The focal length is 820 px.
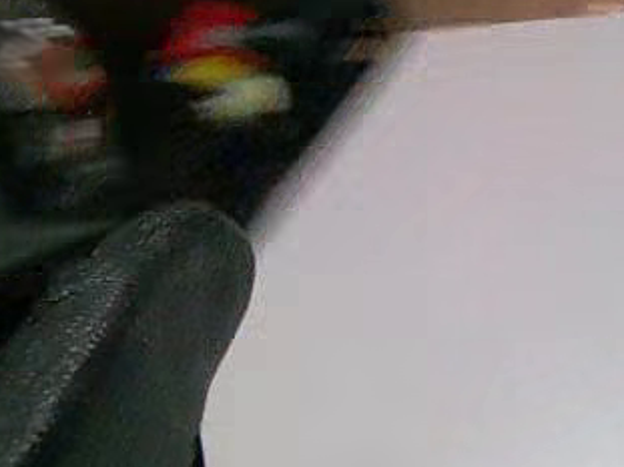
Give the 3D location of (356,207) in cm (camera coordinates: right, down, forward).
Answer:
(2.5, -1.4, 44.7)

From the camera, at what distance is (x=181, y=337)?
85 mm

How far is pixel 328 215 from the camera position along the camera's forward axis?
0.448m

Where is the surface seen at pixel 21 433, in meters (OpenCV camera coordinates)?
(-0.020, 0.014, 0.063)

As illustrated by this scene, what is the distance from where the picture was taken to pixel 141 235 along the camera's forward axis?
88 mm

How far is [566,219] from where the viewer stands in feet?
1.264

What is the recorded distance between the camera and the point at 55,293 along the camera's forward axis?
7.8cm

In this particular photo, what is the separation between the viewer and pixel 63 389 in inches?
2.61

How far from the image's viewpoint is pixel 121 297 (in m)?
0.076

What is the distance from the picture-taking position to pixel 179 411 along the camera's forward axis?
83 millimetres

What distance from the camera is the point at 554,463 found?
0.269 m
